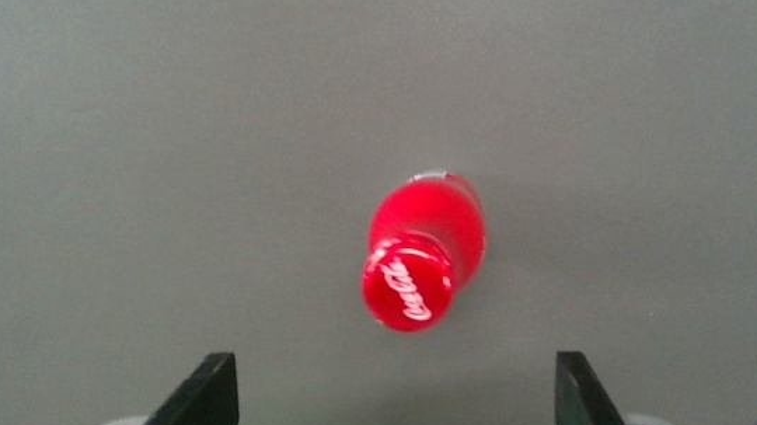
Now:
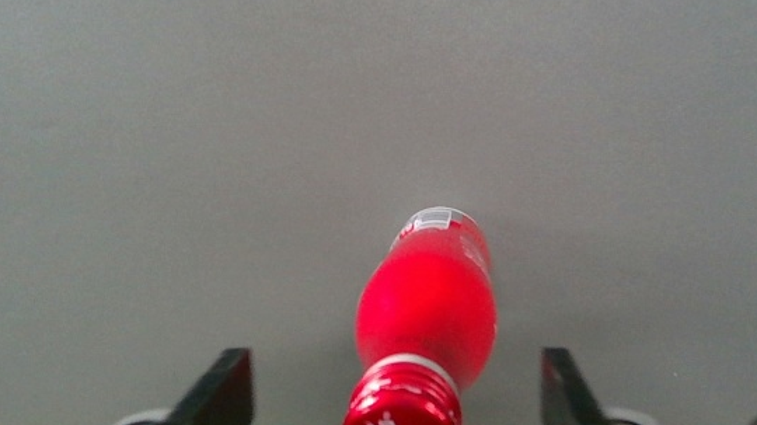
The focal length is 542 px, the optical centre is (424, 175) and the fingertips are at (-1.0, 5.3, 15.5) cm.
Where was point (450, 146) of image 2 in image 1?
[445, 116]
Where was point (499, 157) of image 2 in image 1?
[489, 124]
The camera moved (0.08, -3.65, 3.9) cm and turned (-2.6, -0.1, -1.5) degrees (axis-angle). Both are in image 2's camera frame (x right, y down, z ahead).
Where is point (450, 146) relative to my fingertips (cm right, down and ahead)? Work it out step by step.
Match in image 1: (445, 116)
Lens distortion: small
With the camera's turn undone = (445, 116) rotated by (2.6, 0.1, 1.5) degrees = (448, 92)
Disparity in y = 92 - 146 = -54 px
Pixels from centre = 92 - 175 = -83 px
Depth = (focal length * move down - pixels from centre * move ahead) / disparity = (542 * (-3.65) - (-83) * 3.9) / (-54) = (-1978.3 - (-323.7)) / (-54) = -1654.6 / (-54) = 30.6 cm
Right of the camera = (x - centre x) * depth / focal length = (450 - 424) * 30.6 / 542 = 1.5 cm
Down from the camera = (y - centre y) * depth / focal length = (146 - 175) * 30.6 / 542 = -1.6 cm
Offset = (right, down, depth) - fingertips = (1.5, -1.6, 30.6) - (-1.0, 5.3, 15.5) = (2.5, -6.9, 15.1) cm
Would closing now pinch that exact spot? no
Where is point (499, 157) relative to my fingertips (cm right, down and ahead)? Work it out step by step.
Match in image 1: (489, 124)
Lens distortion: small
With the camera's turn undone = (489, 124) rotated by (2.6, 0.1, 1.5) degrees = (492, 101)
Disparity in y = 101 - 157 = -56 px
Pixels from centre = 101 - 175 = -74 px
Depth = (focal length * move down - pixels from centre * move ahead) / disparity = (542 * (-3.65) - (-74) * 3.9) / (-56) = (-1978.3 - (-288.6)) / (-56) = -1689.7 / (-56) = 30.2 cm
Right of the camera = (x - centre x) * depth / focal length = (499 - 424) * 30.2 / 542 = 4.2 cm
Down from the camera = (y - centre y) * depth / focal length = (157 - 175) * 30.2 / 542 = -1.0 cm
Offset = (right, down, depth) - fingertips = (4.2, -1.0, 30.2) - (-1.0, 5.3, 15.5) = (5.2, -6.3, 14.7) cm
Would closing now pinch that exact spot? no
